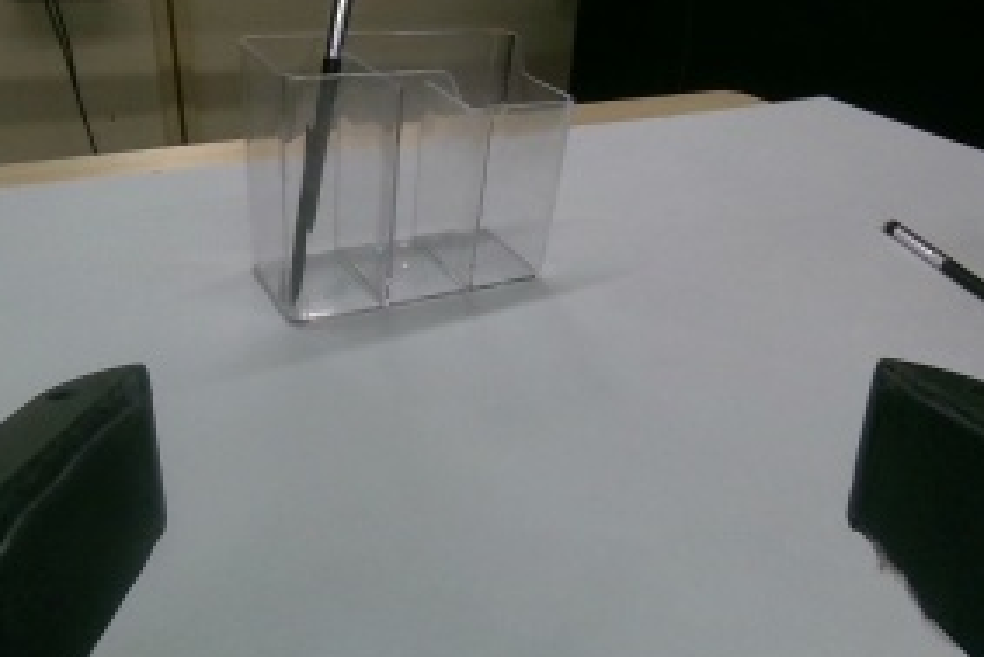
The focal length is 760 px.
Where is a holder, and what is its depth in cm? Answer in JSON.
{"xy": [408, 144], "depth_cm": 28.5}
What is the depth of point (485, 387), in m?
0.28
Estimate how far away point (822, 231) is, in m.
0.43
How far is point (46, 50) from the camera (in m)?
1.30
